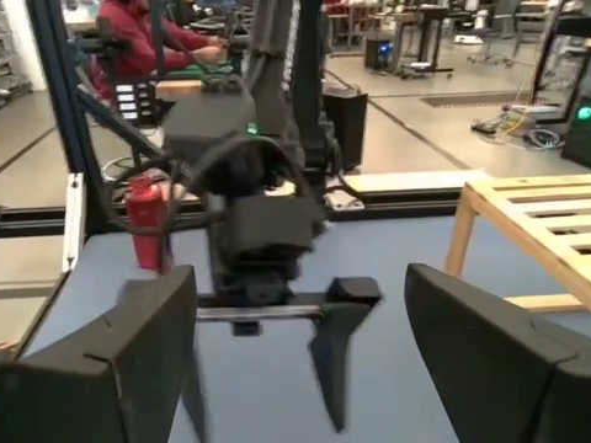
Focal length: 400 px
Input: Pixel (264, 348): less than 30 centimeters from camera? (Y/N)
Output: N
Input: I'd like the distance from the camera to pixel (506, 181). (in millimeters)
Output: 414
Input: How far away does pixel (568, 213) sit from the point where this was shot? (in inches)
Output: 14.5
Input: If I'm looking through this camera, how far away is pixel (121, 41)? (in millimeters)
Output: 1723
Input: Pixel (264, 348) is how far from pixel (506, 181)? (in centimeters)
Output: 30.0
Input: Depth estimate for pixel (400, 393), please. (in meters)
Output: 0.395
